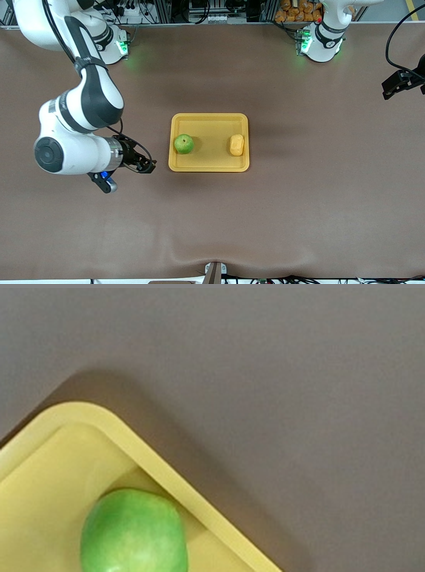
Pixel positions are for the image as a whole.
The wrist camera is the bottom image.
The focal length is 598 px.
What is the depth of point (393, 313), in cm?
37.8
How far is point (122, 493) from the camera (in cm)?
41.7
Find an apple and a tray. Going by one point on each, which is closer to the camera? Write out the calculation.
Apple: pixel (134, 549), depth ≈ 38.7 cm
Tray: pixel (8, 568), depth ≈ 47.4 cm
Comparison: 38.7 < 47.4
Closer to the camera: apple
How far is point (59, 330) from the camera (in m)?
0.380
